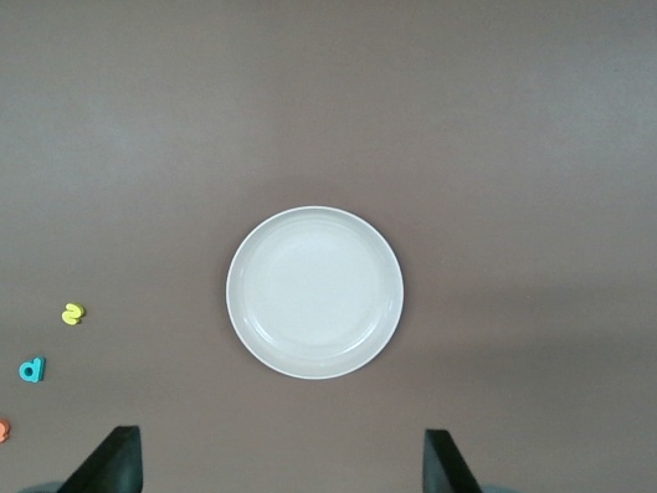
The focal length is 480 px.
Is the point at (x=656, y=240) more distant from the camera than 0.8 m?
no
How far is the point at (x=477, y=473) from where the picture was taken (m)? Tell me briefly.
I'd say 0.585 m.
From this vantage point, how far off is the point at (x=47, y=150) (m)? Tell me briefly.
0.545 m.
What is the distance between the camera and the point at (x=75, y=400) (m)? Tell me briefly.
Depth: 0.579 m.
Depth estimate for the point at (x=14, y=229), please. Measure in m. Tell me briefly.
Close to 0.555 m.
Given 0.2 m, is the point at (x=278, y=124) nearer the camera than that?
no
At what distance from the camera does the point at (x=1, y=170) appear (m)? Tell me briefly.
0.548 m or so.
Please compute the straight-line distance between the point at (x=656, y=240) and the point at (x=47, y=150). Measure in m. Tell me briefly.
Somewhere around 0.704 m.
